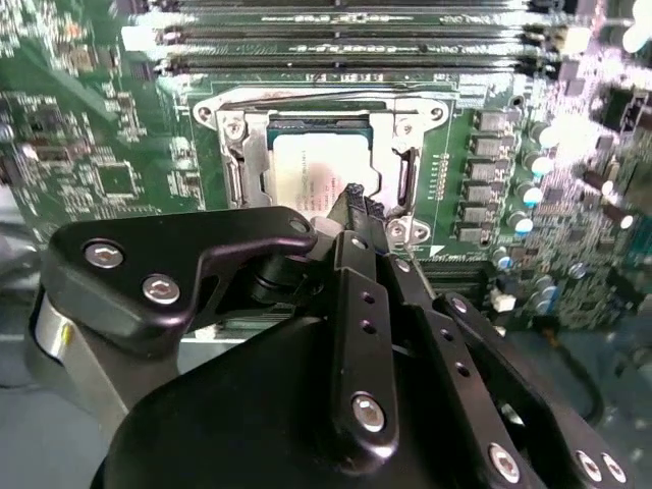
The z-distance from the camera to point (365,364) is 7cm.
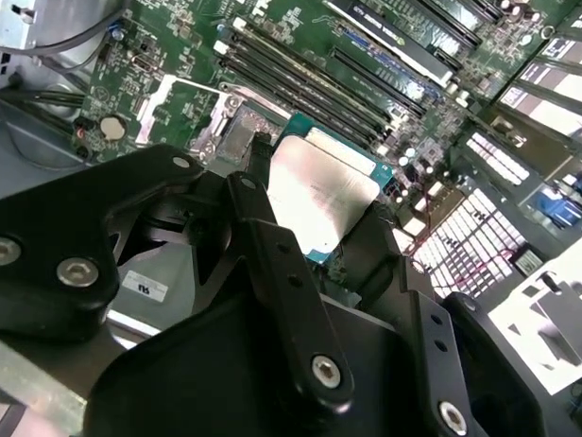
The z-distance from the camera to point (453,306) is 11cm.
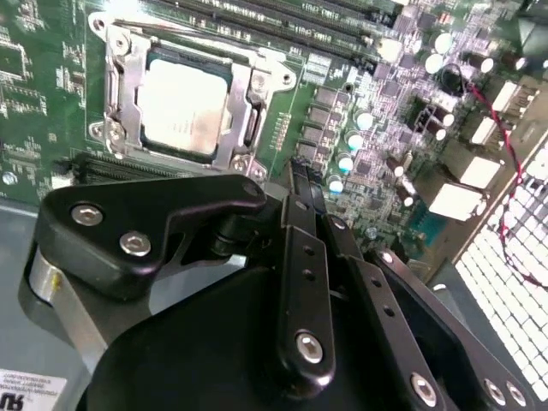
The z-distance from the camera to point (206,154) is 19cm.
